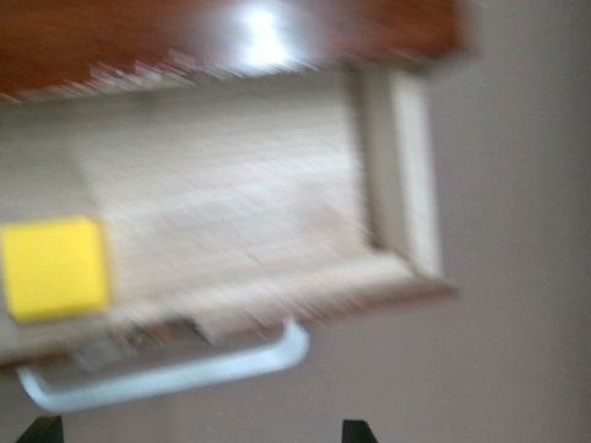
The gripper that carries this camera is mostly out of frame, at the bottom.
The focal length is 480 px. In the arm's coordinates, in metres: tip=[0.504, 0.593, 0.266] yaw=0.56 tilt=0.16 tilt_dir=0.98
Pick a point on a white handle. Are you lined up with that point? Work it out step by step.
White handle: at (168, 378)
Going straight down, the gripper lands at: (189, 348)
Gap right in the image ~ -0.013 m
Gap up in the image ~ -0.017 m
Image right, in the arm's axes = (cos(yaw), sin(yaw)) = (cos(0.56), sin(0.56)) = (0.847, 0.531)
Image up, in the arm's axes = (-sin(yaw), cos(yaw)) = (-0.531, 0.847)
Move = gap right * image right + gap up * image up = -0.013 * (0.847, 0.531) + (-0.017) * (-0.531, 0.847) = (-0.002, -0.021) m
Target = tip + move = (0.504, 0.593) + (-0.002, -0.021) = (0.502, 0.572) m
Length of the move = sqrt((-0.002)**2 + (-0.021)**2) = 0.021 m
Lined up (within 0.02 m)? 0.021 >= 0.02, so no
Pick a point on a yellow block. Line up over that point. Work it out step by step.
Yellow block: at (52, 259)
Going straight down, the gripper lands at: (189, 348)
Gap right in the image ~ -0.074 m
Gap up in the image ~ 0.056 m
Image right, in the arm's axes = (cos(yaw), sin(yaw)) = (cos(0.56), sin(0.56)) = (0.847, 0.531)
Image up, in the arm's axes = (-sin(yaw), cos(yaw)) = (-0.531, 0.847)
Move = gap right * image right + gap up * image up = -0.074 * (0.847, 0.531) + 0.056 * (-0.531, 0.847) = (-0.092, 0.008) m
Target = tip + move = (0.504, 0.593) + (-0.092, 0.008) = (0.412, 0.601) m
Length of the move = sqrt((-0.092)**2 + 0.008**2) = 0.092 m
Lined up to begin with (within 0.02 m)? 0.092 >= 0.02, so no
